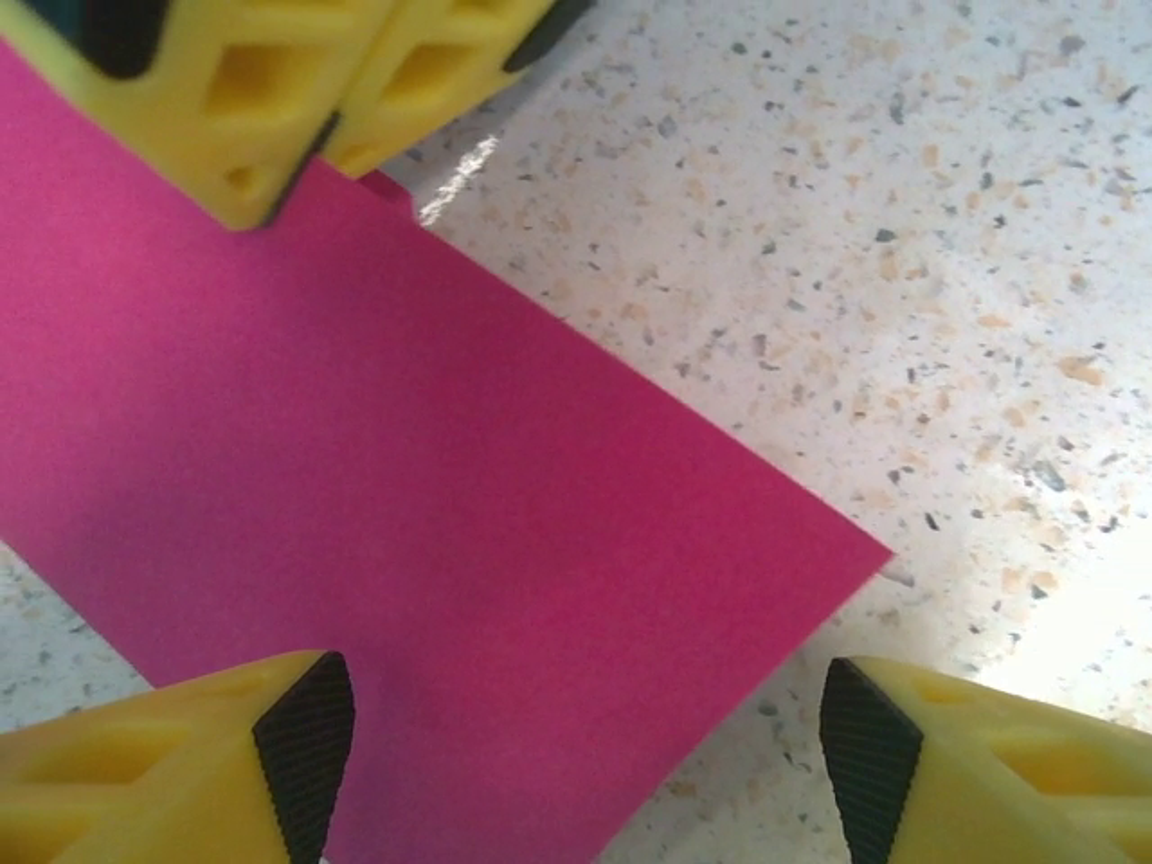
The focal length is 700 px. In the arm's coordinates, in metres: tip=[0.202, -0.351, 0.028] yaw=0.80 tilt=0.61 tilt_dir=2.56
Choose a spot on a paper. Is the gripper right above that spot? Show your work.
Paper: at (413, 524)
Spot straight below the gripper: (592, 676)
Gap right in the picture ≈ -0.028 m
Gap up in the picture ≈ 0.022 m
Picture right, in the arm's axes = (cos(yaw), sin(yaw)) = (cos(0.80), sin(0.80)) = (0.697, 0.717)
Picture up, in the arm's axes = (-sin(yaw), cos(yaw)) = (-0.717, 0.697)
Move = gap right * picture right + gap up * picture up = -0.028 * (0.697, 0.717) + 0.022 * (-0.717, 0.697) = (-0.035, -0.005) m
New position = tip + move = (0.202, -0.351) + (-0.035, -0.005) = (0.167, -0.356) m
Length of the move = sqrt((-0.035)^2 + (-0.005)^2) = 0.035 m
Lined up (within 0.02 m)? 0.035 >= 0.02, so no
